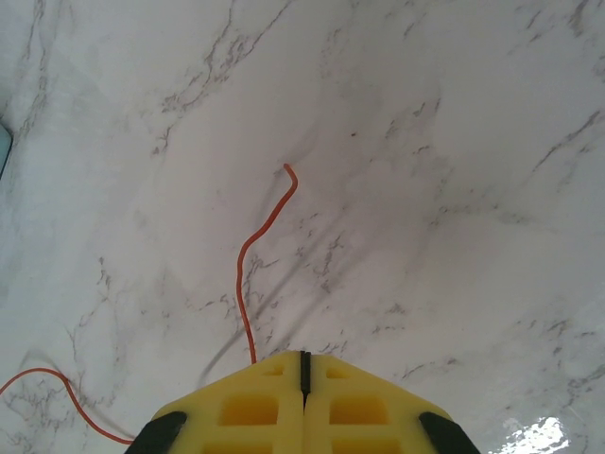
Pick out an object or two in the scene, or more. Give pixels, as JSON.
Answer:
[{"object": "red-orange cable", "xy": [239, 284]}]

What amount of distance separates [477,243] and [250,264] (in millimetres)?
83

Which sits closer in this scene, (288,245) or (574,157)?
(574,157)

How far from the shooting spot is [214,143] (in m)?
0.149

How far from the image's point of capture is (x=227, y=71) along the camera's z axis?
0.143m

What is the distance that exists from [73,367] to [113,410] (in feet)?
0.118

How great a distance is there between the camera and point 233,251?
15.1 centimetres

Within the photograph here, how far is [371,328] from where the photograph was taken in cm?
12.9

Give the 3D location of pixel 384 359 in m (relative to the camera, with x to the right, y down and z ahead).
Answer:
(0.028, 0.045, 0.128)

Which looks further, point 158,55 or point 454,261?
point 158,55

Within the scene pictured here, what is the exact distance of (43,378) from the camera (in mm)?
221

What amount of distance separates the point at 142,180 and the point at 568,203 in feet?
0.527

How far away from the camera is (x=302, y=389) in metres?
0.072

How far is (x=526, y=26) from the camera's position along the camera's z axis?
0.101 m

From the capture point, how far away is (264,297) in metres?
0.147

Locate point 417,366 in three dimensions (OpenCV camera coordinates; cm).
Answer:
(3.8, 4.5, 12.4)

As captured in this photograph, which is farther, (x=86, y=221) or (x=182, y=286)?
(x=86, y=221)

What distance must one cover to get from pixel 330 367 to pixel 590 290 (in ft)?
0.250
